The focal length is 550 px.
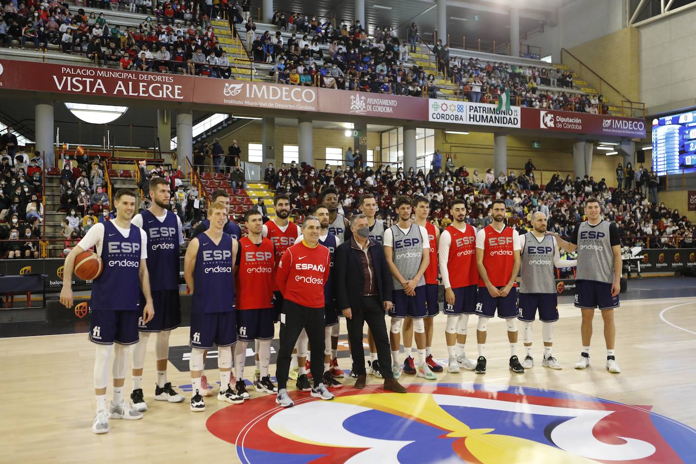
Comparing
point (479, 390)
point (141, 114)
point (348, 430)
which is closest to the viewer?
point (348, 430)

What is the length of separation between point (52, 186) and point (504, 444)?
56.4ft

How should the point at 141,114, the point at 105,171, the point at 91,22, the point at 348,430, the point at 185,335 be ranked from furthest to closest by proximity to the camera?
the point at 141,114 → the point at 91,22 → the point at 105,171 → the point at 185,335 → the point at 348,430

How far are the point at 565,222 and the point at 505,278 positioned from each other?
17.3m

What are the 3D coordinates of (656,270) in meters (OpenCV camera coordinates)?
(12.38, 1.54, 22.03)

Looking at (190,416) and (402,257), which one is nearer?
(190,416)

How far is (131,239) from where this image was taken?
5039 millimetres

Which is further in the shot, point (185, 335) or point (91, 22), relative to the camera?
point (91, 22)

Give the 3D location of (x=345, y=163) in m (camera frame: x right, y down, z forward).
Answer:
(-0.10, -3.08, 24.77)

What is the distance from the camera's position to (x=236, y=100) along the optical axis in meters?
20.8

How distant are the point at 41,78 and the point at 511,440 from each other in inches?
760

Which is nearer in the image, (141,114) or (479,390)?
(479,390)

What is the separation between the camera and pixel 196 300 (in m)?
5.43

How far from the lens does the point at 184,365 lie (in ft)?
24.0

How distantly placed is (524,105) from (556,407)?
81.1 feet

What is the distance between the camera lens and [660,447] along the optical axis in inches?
172

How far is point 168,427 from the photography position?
4891 millimetres

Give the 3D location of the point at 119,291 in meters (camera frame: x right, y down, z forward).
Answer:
(-2.05, 0.53, 4.92)

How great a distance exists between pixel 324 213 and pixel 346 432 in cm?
245

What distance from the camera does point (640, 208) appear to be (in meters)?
26.6

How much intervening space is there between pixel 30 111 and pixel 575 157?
27947 millimetres

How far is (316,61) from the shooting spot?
24.5m

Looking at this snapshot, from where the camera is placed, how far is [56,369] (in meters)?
7.03
